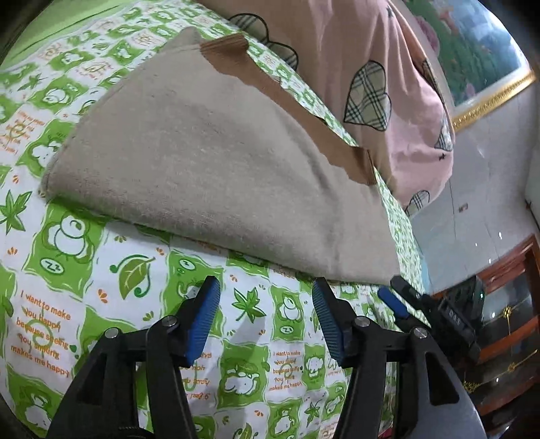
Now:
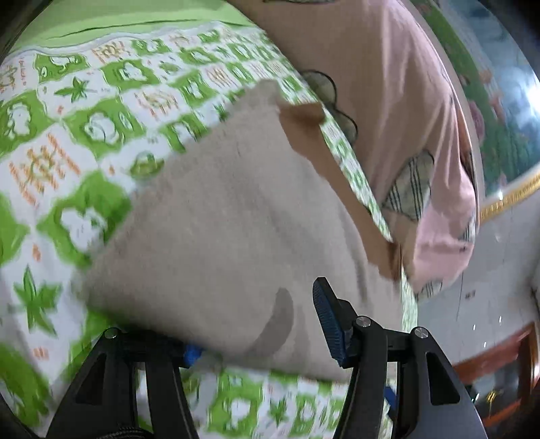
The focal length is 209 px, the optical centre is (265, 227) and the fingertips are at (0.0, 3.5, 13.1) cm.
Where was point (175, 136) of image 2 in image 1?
[110, 85]
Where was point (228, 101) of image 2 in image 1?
[154, 53]
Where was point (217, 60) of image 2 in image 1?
[141, 28]
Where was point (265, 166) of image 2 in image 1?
[187, 85]
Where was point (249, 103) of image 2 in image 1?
[169, 47]
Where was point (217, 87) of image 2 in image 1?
[143, 46]
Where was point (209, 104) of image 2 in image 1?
[137, 59]
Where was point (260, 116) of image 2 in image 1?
[179, 52]
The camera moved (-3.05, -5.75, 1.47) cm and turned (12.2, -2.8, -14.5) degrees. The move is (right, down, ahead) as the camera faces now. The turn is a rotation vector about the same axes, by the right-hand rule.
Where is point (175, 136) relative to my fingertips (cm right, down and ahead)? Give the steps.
In image 1: (110, 85)
Lens distortion: too large to triangulate
Depth ≈ 12.0 cm
Right of the camera ≈ -6.0 cm
Down from the camera ≈ -6.0 cm
From the fingertips = (right, down, depth) - fingertips = (-6.0, -6.0, 12.0) - (0.0, 3.5, 13.1) = (-6.0, -9.5, -1.1) cm
Would the fingertips close on that exact spot? no
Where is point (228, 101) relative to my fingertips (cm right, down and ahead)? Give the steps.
In image 1: (154, 53)
Lens distortion: too large to triangulate
Depth ≈ 17.5 cm
Right of the camera ≈ -3.6 cm
Down from the camera ≈ -12.3 cm
From the fingertips = (right, down, depth) - fingertips = (-3.6, -12.3, 17.5) - (0.0, 3.5, 13.1) = (-3.6, -15.8, 4.4) cm
Would the fingertips close on that exact spot? no
